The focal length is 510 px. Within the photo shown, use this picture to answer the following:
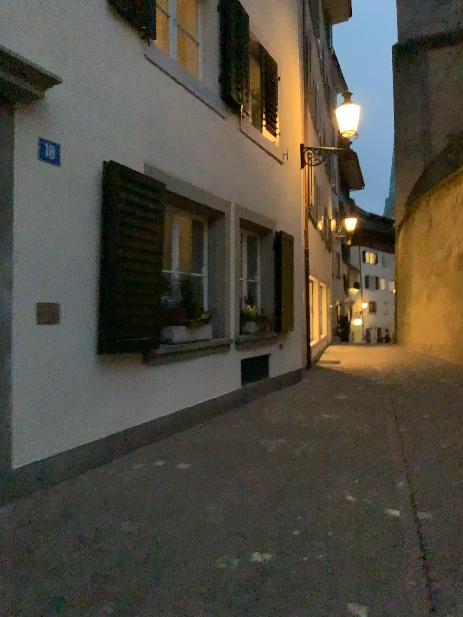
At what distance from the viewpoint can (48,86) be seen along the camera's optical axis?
3.40 m

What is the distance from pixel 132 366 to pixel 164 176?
1833 millimetres

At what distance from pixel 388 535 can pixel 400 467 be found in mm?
1226

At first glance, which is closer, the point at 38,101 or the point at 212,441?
the point at 38,101

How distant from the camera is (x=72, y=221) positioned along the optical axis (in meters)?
3.76

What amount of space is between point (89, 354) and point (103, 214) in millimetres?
1105

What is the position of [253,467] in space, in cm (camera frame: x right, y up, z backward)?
(18, -131, -405)

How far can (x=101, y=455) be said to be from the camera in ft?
13.2

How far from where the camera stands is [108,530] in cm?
289

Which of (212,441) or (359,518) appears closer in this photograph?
(359,518)

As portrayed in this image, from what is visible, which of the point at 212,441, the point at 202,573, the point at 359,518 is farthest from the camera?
the point at 212,441

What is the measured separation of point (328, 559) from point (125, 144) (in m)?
3.44

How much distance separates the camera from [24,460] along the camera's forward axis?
3355 mm

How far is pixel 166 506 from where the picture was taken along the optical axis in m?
3.25

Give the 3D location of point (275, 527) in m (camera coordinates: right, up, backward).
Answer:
(0.26, -1.34, -3.04)

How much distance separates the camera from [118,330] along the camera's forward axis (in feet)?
13.7

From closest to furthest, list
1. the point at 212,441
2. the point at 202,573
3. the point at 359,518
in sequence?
the point at 202,573
the point at 359,518
the point at 212,441

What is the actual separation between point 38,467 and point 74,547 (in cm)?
92

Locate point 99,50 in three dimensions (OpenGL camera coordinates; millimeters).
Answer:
(-1037, 1980, -4047)

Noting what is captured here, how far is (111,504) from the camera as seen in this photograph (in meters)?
3.24

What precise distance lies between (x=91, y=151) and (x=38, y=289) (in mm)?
1193

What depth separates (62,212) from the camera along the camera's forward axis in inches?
144
